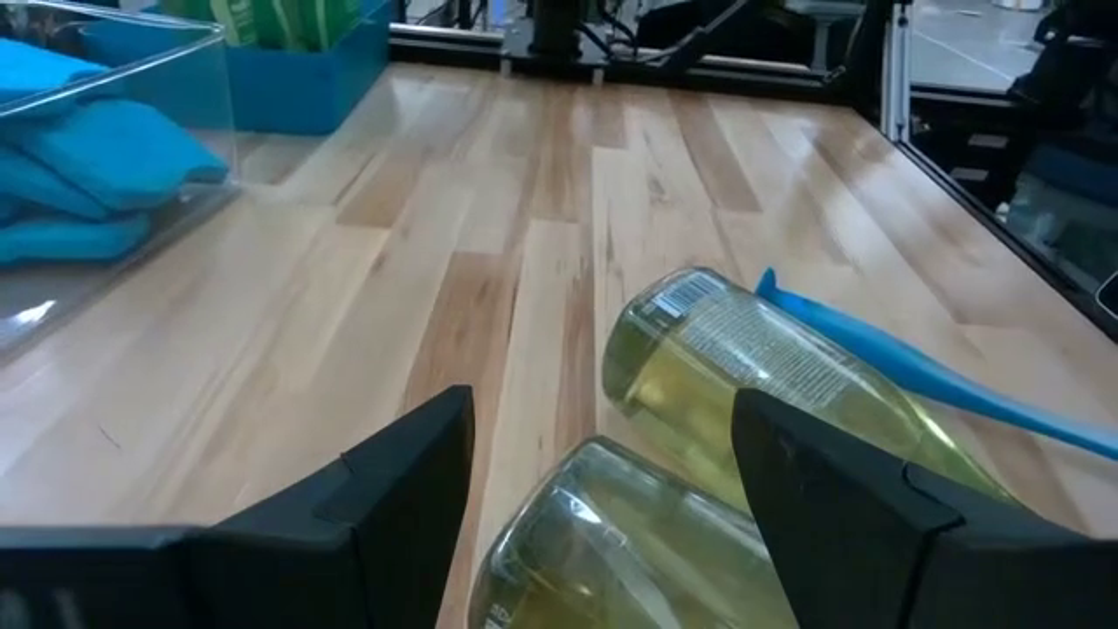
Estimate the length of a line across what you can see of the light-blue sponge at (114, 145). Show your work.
Actual size ≈ 5.6 cm
Endpoints: (85, 190), (142, 105)
Size in pixels = √((142 − 85)² + (190 − 105)²) = 102 px
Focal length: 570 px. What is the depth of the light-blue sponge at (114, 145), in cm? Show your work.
Distance = focal length × actual size ÷ size in pixels = 570 × 5.6 ÷ 102 = 31.3 cm
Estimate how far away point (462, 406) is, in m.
0.095
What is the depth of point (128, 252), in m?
0.320
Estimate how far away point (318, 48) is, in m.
0.600
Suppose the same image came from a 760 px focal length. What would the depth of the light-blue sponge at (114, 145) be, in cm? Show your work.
Distance = focal length × actual size ÷ size in pixels = 760 × 5.6 ÷ 102 = 41.7 cm
